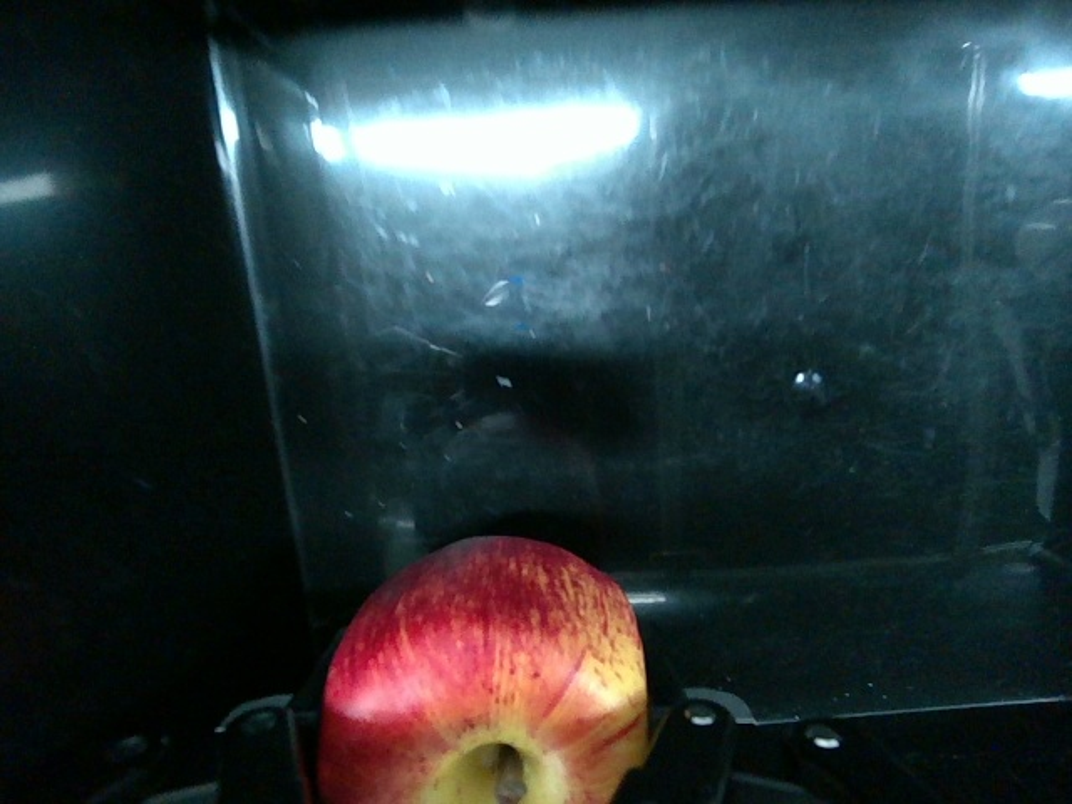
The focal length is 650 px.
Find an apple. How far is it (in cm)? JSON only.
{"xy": [483, 670], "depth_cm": 11.9}
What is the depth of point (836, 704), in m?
0.202
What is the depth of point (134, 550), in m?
0.127
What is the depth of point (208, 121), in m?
0.155
